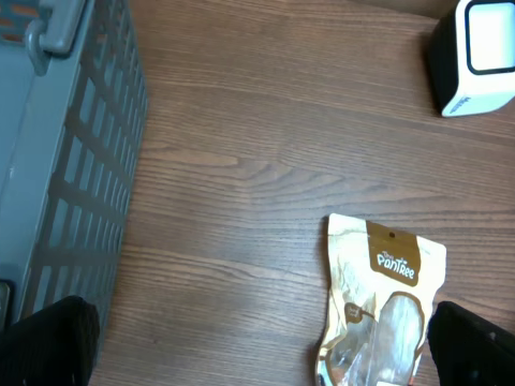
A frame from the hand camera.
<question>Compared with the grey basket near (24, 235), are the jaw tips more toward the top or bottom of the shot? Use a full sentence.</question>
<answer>The jaw tips are nearer the bottom of the shot than the grey basket near (24, 235).</answer>
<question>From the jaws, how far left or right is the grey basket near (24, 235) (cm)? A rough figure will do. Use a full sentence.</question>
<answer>Relative to the jaws, the side-to-side position of the grey basket is 10 centimetres left.</answer>
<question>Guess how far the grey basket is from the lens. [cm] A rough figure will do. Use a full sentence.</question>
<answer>The distance between the lens and the grey basket is 15 centimetres.</answer>
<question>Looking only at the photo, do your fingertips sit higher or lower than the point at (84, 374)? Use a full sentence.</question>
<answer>In the photo, the fingertips appear higher than the point at (84, 374).</answer>
